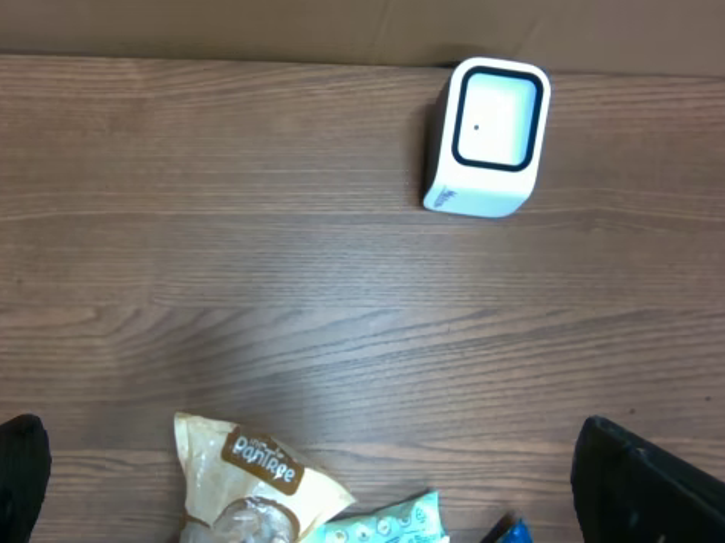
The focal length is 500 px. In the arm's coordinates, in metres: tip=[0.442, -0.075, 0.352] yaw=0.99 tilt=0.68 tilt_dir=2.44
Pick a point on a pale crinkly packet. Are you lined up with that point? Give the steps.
Pale crinkly packet: pixel (262, 497)
Where the gripper would land if it went straight down: (263, 395)
Error right in the image ≈ -0.001 m
Error up in the image ≈ -0.076 m
Image right, in the arm's axes = (cos(yaw), sin(yaw)) = (cos(0.99), sin(0.99)) = (0.549, 0.836)
Image up, in the arm's axes = (-sin(yaw), cos(yaw)) = (-0.836, 0.549)
Move = error right × image right + error up × image up = -0.001 × (0.549, 0.836) + (-0.076) × (-0.836, 0.549) = (0.063, -0.043) m
Goal = tip + move = (0.442, -0.075) + (0.063, -0.043) = (0.505, -0.118) m
Length of the move = √(0.063² + (-0.043)²) = 0.076 m
Lined up (within 0.02 m)? 0.076 ≥ 0.02, so no
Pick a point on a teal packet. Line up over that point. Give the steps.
Teal packet: pixel (415, 511)
Where the gripper would land if it went straight down: (263, 395)
Error right in the image ≈ 0.126 m
Error up in the image ≈ -0.093 m
Image right, in the arm's axes = (cos(yaw), sin(yaw)) = (cos(0.99), sin(0.99)) = (0.549, 0.836)
Image up, in the arm's axes = (-sin(yaw), cos(yaw)) = (-0.836, 0.549)
Move = error right × image right + error up × image up = 0.126 × (0.549, 0.836) + (-0.093) × (-0.836, 0.549) = (0.147, 0.054) m
Goal = tip + move = (0.442, -0.075) + (0.147, 0.054) = (0.589, -0.021) m
Length of the move = √(0.147² + 0.054²) = 0.157 m
Lined up before the move (within 0.02 m)? 0.157 ≥ 0.02, so no
